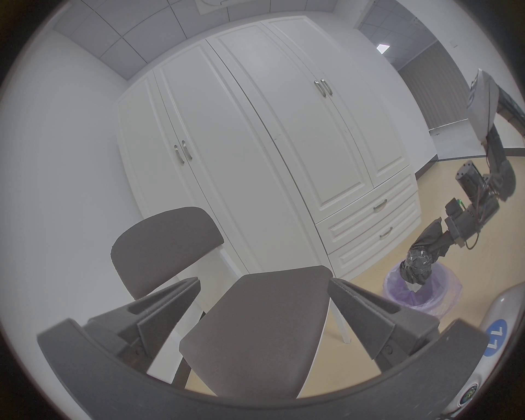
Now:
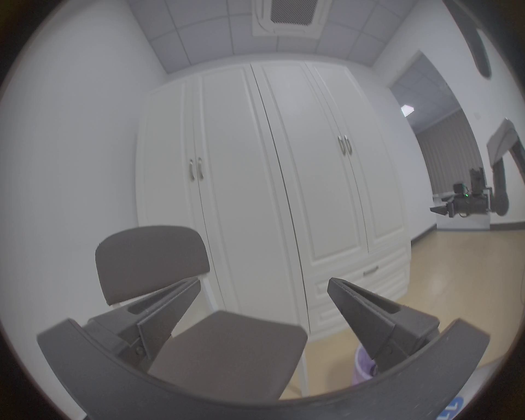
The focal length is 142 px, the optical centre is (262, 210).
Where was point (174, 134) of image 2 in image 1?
[152, 128]
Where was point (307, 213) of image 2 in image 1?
[303, 162]
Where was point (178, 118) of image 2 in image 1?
[151, 112]
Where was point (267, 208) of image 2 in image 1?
[262, 167]
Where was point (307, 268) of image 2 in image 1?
[317, 215]
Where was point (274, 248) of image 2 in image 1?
[280, 203]
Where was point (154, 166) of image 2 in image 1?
[143, 165]
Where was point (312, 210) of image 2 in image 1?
[307, 157]
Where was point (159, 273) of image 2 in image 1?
[176, 254]
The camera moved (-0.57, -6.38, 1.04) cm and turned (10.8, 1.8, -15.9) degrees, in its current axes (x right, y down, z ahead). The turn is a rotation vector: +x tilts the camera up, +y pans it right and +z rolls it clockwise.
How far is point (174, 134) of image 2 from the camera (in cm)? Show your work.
In image 1: (152, 128)
Lens distortion: too large to triangulate
Estimated depth ≈ 64.4 cm
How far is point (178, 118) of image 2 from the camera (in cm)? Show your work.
In image 1: (151, 112)
Lens distortion: too large to triangulate
Estimated depth ≈ 65.0 cm
